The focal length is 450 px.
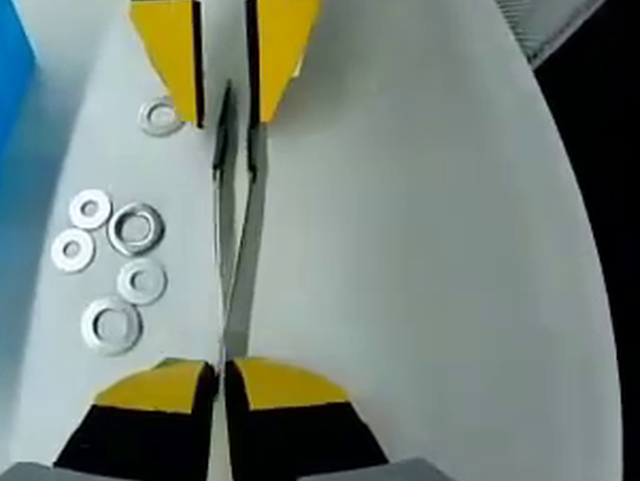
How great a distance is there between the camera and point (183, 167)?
15.5 centimetres

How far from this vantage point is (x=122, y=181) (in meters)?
0.149

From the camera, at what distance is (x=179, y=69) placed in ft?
0.431

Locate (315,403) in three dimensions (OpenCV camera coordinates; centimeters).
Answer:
(0.0, 3.4, 8.9)

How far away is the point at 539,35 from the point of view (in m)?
0.211

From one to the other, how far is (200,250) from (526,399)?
4.91 inches

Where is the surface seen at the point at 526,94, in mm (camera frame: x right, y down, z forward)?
(104, -64, 195)

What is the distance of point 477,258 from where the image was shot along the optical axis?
0.157 metres

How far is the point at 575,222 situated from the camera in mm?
170

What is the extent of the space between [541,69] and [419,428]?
0.193 metres

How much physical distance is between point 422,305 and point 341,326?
28 millimetres

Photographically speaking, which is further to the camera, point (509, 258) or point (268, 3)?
point (509, 258)

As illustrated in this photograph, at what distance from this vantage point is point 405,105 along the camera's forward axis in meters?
0.181

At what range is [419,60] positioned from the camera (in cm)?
19.4

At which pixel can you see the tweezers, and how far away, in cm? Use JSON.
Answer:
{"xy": [234, 230], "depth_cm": 14.9}

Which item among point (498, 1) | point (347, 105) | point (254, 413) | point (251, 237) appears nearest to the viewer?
point (254, 413)

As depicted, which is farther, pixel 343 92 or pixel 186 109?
pixel 343 92

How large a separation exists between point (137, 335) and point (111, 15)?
0.156m
